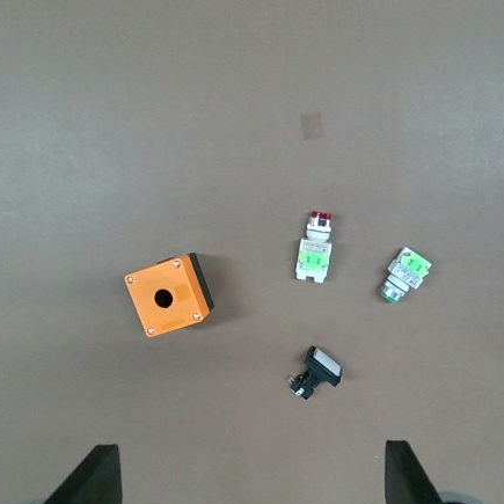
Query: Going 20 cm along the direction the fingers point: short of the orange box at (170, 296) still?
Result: Yes
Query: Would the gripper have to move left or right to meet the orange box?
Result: left
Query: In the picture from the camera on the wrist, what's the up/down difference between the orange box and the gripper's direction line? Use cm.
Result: 1.5 up
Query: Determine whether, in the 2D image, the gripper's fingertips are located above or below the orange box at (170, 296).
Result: Below
